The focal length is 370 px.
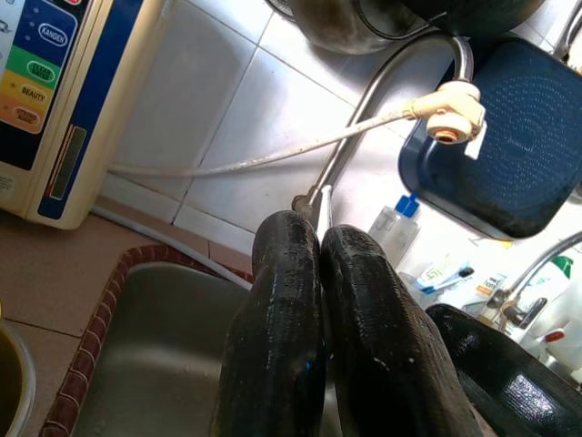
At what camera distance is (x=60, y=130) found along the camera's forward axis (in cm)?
29.8

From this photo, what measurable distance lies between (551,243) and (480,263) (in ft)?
0.685

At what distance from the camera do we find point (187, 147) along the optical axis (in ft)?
1.611

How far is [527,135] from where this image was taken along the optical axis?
527 millimetres

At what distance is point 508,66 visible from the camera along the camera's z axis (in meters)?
0.492

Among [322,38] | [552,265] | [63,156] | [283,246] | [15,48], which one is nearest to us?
[283,246]

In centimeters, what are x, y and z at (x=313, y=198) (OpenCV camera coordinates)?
(3.0, -2.6, 52.6)

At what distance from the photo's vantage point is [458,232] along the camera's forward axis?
25.18 inches

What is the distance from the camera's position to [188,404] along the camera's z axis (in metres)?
0.455

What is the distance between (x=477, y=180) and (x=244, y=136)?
1.190ft

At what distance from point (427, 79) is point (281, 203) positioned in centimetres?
28.8

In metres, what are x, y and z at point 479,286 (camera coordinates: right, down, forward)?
(0.322, 0.119, 0.619)

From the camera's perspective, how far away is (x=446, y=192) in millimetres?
568

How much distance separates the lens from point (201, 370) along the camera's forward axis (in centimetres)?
49.6

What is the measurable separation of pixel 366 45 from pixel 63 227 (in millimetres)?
374

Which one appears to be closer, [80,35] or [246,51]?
[80,35]

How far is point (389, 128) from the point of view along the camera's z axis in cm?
56.7

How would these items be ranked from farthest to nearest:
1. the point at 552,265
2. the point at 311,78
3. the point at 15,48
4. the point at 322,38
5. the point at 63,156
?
the point at 552,265 → the point at 311,78 → the point at 322,38 → the point at 63,156 → the point at 15,48

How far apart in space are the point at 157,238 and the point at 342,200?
0.932 feet

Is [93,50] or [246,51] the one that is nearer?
[93,50]

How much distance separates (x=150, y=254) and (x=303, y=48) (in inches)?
13.18

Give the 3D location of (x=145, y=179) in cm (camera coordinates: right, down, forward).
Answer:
(-19.7, -5.0, 48.9)
